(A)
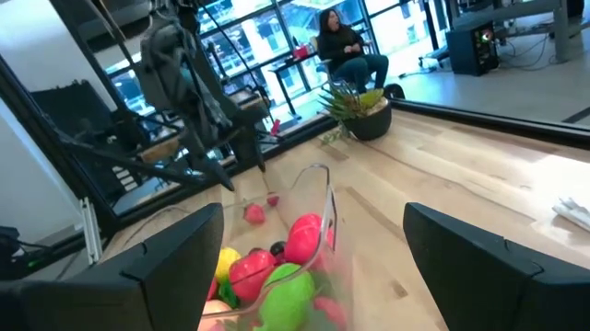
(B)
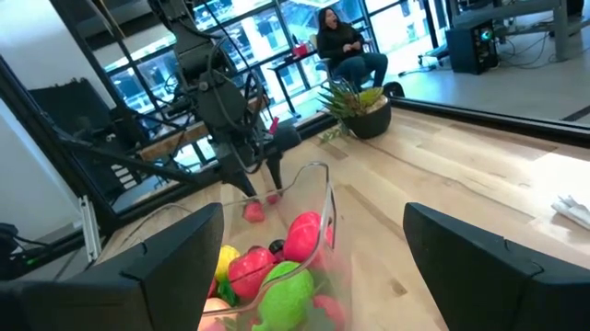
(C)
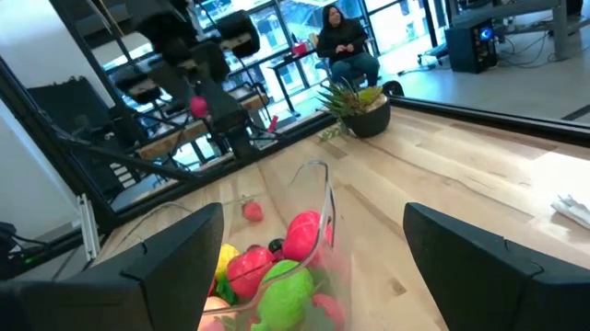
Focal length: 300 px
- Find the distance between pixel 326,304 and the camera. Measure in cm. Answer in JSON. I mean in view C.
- {"answer_cm": 24.4}
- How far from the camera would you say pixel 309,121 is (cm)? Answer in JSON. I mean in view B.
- {"answer_cm": 81.0}
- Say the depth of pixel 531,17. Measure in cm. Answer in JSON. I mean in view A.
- {"answer_cm": 312.9}
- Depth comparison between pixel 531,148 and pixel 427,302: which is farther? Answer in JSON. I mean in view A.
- {"answer": "pixel 531,148"}
